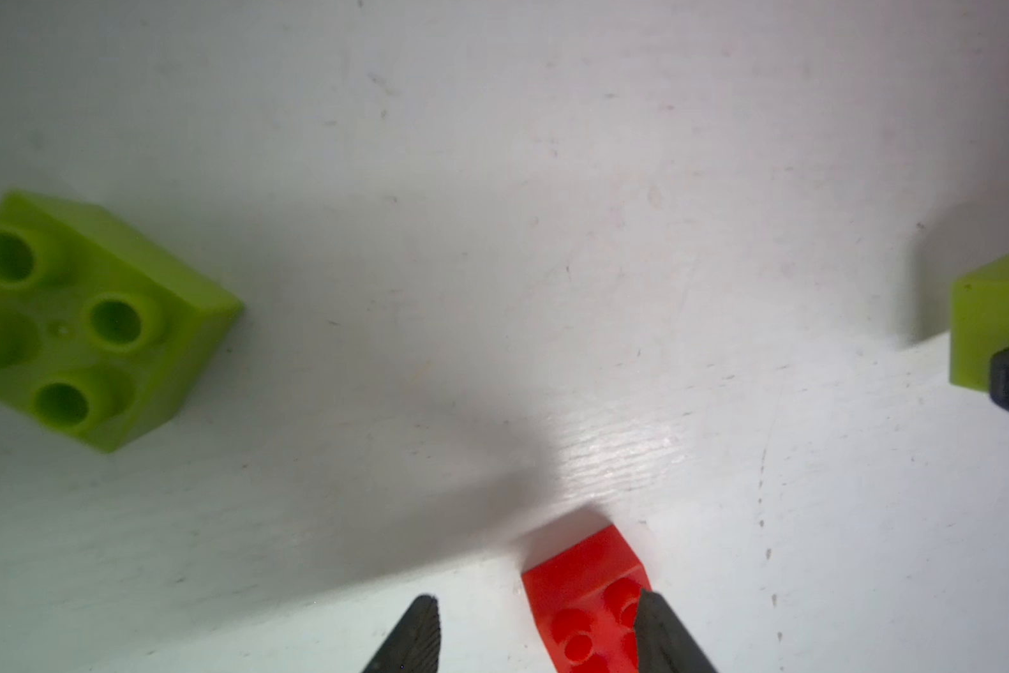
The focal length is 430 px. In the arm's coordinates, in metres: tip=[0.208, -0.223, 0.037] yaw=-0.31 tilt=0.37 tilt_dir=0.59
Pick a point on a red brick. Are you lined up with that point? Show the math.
Red brick: at (571, 587)
Spot straight below the gripper: (518, 540)
Offset right in the picture ≈ 0.012 m
Offset up in the picture ≈ -0.007 m
Picture right, in the arm's axes = (cos(yaw), sin(yaw)) = (cos(-0.31), sin(-0.31)) = (0.952, -0.305)
Picture up, in the arm's axes = (-sin(yaw), cos(yaw)) = (0.305, 0.952)
Move = offset right · picture right + offset up · picture up = 0.012 · (0.952, -0.305) + (-0.007) · (0.305, 0.952) = (0.009, -0.010) m
Goal = tip + move = (0.208, -0.223) + (0.009, -0.010) = (0.217, -0.233) m
Length of the move = √(0.009² + (-0.010)²) = 0.013 m
Lined up (within 0.02 m)? 0.013 < 0.02, so yes
